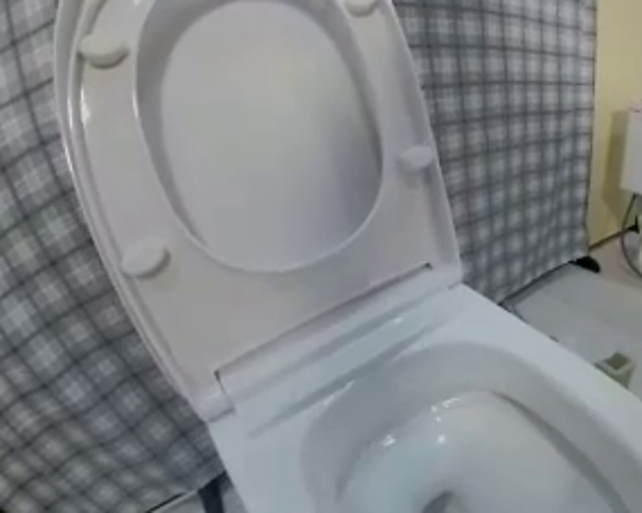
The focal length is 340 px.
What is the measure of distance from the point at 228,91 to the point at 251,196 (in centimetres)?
11.4

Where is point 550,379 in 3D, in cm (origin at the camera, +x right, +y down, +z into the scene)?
(21.9, 11.2, 26.4)

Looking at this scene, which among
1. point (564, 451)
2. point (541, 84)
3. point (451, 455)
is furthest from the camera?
point (541, 84)

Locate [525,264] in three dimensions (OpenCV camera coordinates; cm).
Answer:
(63.2, -0.8, 96.7)

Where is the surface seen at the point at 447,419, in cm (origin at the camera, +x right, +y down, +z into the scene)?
(15.7, 21.3, 39.4)

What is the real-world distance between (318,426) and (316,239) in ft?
0.705

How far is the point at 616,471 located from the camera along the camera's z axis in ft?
0.570

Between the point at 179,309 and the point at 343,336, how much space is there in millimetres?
173

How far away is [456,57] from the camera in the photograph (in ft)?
2.241

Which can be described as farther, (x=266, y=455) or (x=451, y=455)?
(x=451, y=455)

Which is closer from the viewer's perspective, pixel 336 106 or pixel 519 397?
pixel 519 397

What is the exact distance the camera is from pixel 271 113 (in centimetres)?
40.6

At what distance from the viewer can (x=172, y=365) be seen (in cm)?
34.3

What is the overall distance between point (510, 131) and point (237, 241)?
73.6 cm

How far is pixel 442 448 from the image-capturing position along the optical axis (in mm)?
378

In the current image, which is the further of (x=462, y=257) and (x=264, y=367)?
(x=462, y=257)

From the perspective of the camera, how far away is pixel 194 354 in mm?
360

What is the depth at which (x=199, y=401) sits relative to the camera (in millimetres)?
352

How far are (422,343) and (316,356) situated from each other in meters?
0.122

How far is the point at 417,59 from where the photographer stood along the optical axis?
655 millimetres

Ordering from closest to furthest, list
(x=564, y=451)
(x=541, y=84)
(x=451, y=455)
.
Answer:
(x=564, y=451)
(x=451, y=455)
(x=541, y=84)

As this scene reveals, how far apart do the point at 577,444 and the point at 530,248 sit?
0.857 m

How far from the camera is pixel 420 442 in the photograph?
0.386 m
